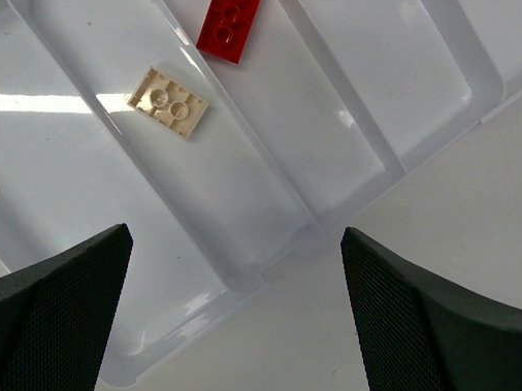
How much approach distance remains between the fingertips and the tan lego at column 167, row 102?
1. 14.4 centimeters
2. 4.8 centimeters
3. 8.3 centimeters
1
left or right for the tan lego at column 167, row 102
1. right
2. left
2
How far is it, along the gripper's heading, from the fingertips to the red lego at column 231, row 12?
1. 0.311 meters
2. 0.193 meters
2
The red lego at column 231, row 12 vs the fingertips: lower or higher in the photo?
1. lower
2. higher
2
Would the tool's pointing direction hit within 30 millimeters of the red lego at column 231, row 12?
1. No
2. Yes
2
